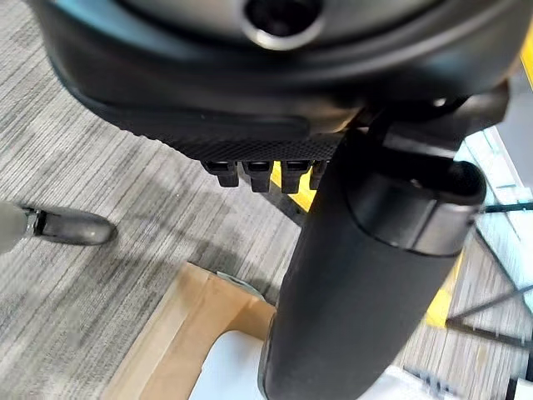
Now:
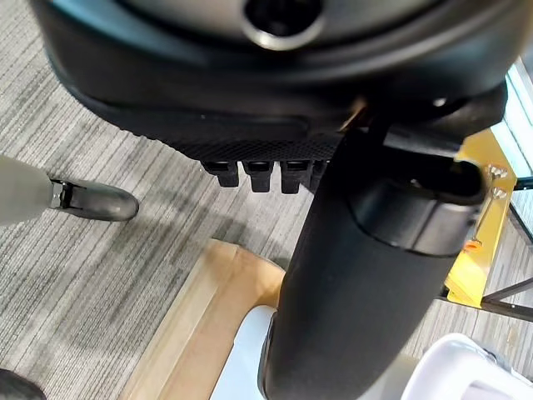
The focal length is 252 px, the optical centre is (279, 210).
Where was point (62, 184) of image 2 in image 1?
[36, 213]
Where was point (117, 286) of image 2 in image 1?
[87, 310]
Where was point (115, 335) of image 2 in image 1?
[83, 360]
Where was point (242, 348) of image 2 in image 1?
[210, 373]
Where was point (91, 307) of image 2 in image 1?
[60, 331]
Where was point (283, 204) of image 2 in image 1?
[259, 227]
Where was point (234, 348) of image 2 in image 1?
[202, 373]
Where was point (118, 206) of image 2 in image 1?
[93, 231]
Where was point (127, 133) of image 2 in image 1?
[105, 159]
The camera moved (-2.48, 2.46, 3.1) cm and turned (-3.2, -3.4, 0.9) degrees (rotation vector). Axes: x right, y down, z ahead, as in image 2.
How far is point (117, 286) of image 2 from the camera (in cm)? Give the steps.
Match in image 1: (87, 310)
Lens distortion: small
With the camera's turn undone = (87, 310) rotated by (3.2, 3.4, -0.9) degrees = (114, 293)
Disparity in y = 293 - 286 = 7 px, too small to triangulate
Depth by eye ≈ 49.1 cm
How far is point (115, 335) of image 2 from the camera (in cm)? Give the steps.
Match in image 1: (83, 360)
Lens distortion: small
With the camera's turn undone = (83, 360) rotated by (3.2, 3.4, -0.9) degrees = (113, 339)
Disparity in y = 339 - 335 = 4 px, too small to triangulate
Depth by eye ≈ 48.7 cm
